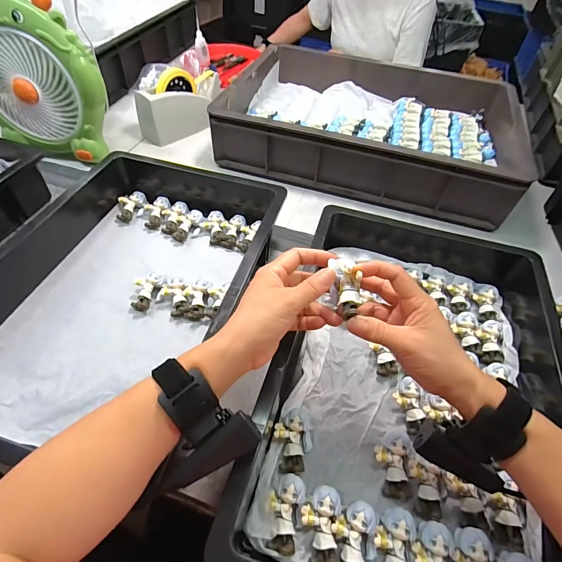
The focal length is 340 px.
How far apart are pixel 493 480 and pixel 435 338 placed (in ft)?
0.435

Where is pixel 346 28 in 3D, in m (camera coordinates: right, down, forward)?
(0.200, -0.767, 1.032)

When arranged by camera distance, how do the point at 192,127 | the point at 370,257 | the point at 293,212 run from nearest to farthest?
the point at 370,257, the point at 293,212, the point at 192,127

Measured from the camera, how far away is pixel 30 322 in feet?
1.409

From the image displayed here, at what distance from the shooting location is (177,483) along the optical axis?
0.258m

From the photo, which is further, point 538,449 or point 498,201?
point 498,201

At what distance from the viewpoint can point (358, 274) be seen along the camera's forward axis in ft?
0.989

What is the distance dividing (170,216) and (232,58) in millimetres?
669

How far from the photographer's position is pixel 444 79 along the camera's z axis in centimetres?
73.1

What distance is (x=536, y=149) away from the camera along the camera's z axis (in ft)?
2.319

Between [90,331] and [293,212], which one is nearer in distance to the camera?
[90,331]

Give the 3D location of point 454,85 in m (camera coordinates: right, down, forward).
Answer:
(0.373, -0.420, 0.730)

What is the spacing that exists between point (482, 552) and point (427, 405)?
13.2 cm

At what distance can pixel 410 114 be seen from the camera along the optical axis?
0.733 metres

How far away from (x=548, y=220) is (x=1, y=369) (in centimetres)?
84.0

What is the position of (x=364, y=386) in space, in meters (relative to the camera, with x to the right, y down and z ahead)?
(0.102, 0.129, 0.414)

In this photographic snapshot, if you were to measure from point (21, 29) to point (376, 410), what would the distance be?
2.409 ft

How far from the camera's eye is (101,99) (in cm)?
59.2

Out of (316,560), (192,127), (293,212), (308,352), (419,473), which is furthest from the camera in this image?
(192,127)

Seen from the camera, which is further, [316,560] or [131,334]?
[131,334]

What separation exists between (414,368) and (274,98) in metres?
0.709

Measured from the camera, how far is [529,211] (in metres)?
0.624

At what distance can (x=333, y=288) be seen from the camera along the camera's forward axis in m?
0.322
